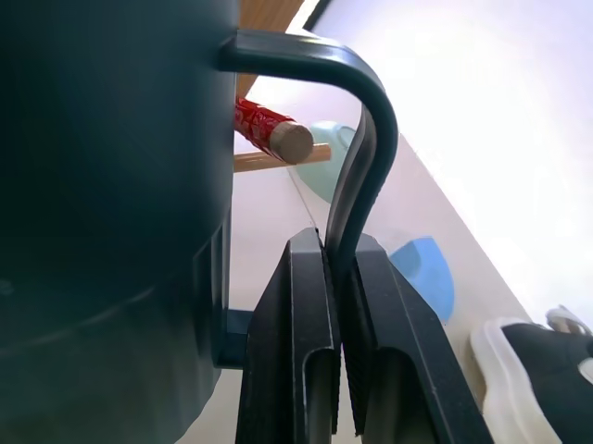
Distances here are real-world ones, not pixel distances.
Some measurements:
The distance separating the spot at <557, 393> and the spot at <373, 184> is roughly 0.31 m.
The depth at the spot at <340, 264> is 0.07 m.
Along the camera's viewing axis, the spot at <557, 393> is 0.27 m out.
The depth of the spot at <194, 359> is 0.08 m.
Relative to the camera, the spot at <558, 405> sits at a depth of 0.26 m.
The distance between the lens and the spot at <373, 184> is 0.06 m.
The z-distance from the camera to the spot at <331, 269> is 0.07 m.
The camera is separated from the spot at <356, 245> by 0.07 m.
